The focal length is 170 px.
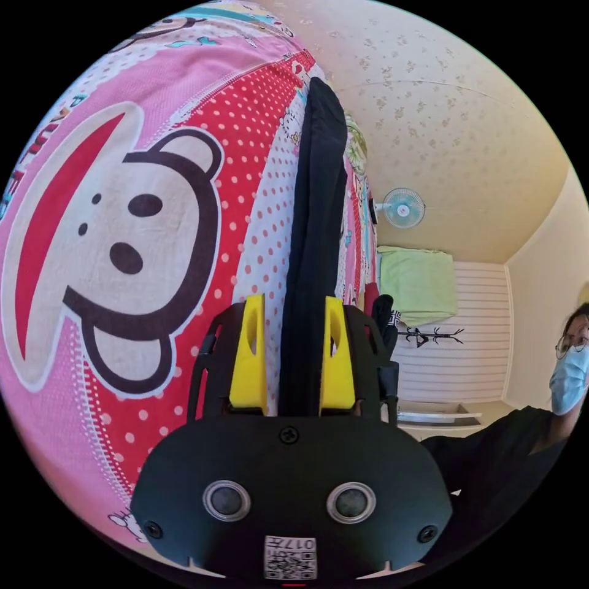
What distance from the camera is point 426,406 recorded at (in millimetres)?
1715

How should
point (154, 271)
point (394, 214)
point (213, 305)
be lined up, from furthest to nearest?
point (394, 214) → point (213, 305) → point (154, 271)

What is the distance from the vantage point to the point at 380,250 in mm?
2034

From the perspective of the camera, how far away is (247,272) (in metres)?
0.151

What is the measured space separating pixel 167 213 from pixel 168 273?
1.55 inches

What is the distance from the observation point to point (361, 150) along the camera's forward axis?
679 mm

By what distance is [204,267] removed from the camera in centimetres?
11.2

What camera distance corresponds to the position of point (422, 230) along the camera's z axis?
1545 mm

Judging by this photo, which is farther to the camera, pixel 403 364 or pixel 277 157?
pixel 403 364

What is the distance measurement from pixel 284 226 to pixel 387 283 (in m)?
2.063

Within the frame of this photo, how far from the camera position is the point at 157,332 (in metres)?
0.084

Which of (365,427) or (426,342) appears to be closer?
(365,427)

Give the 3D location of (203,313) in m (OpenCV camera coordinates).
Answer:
(-0.068, 0.009, 0.114)

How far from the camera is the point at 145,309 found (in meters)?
0.077

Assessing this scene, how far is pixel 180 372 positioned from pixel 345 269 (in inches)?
19.11

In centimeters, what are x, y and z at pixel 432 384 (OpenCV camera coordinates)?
(182.4, 113.8, 174.3)

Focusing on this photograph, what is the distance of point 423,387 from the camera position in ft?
5.884

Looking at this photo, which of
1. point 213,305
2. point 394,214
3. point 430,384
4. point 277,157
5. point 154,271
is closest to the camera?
point 154,271

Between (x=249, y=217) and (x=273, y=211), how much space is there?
0.042 meters

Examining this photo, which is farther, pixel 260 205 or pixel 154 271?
pixel 260 205

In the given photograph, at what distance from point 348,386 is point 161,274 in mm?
119

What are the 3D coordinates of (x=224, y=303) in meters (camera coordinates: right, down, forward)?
(-0.058, 0.002, 0.130)

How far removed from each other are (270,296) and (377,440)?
157 mm
